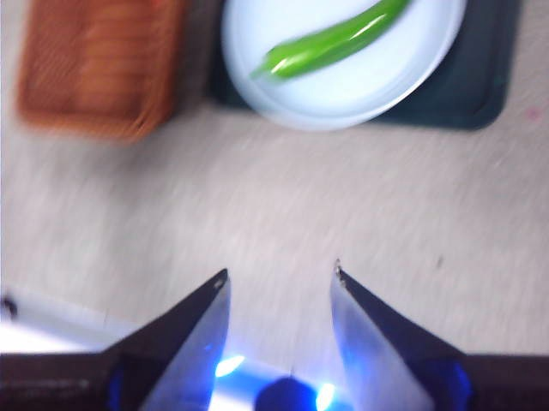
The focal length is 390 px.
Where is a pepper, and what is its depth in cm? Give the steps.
Location: (300, 56)
Opposite edges: (326, 28), (340, 59)
Size in the image = sqrt((340 - 326)^2 + (59 - 28)^2) = 34 px
Actual size: about 2.8 cm
Depth = focal length * actual size / size in the image = 390 * 2.8 / 34 = 32.1 cm
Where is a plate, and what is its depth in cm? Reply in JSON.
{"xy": [349, 92], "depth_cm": 33.9}
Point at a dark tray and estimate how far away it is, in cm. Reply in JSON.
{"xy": [464, 94], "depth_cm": 31.0}
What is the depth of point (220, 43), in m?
0.39
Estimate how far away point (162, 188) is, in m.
0.41
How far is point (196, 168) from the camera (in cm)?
39.7
